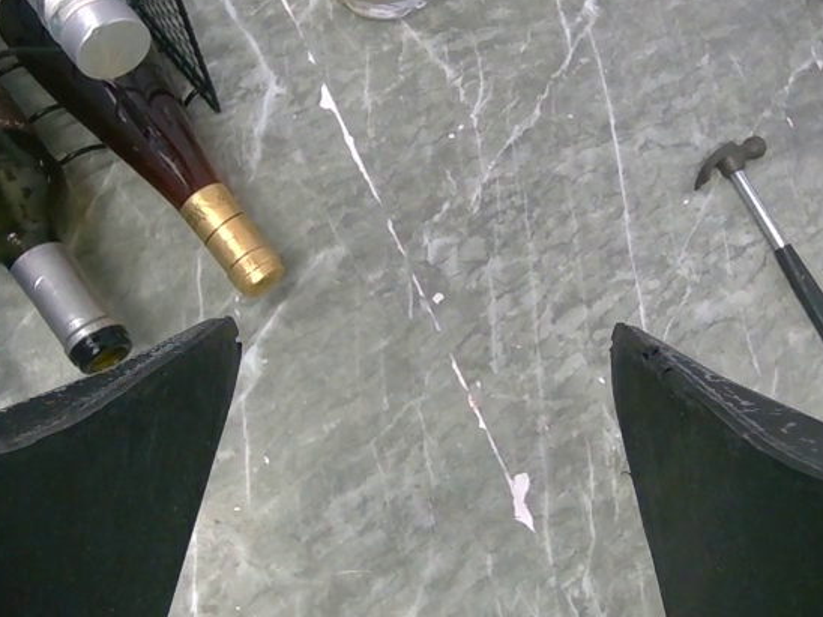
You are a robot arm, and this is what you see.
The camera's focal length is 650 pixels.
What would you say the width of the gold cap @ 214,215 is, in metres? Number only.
0.028

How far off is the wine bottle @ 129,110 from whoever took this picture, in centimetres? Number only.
36.8

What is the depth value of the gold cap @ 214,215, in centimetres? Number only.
36.0

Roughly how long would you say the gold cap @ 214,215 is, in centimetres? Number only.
6.8

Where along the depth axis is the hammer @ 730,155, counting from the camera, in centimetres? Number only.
48.1

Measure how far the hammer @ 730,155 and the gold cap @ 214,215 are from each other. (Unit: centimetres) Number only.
36.5

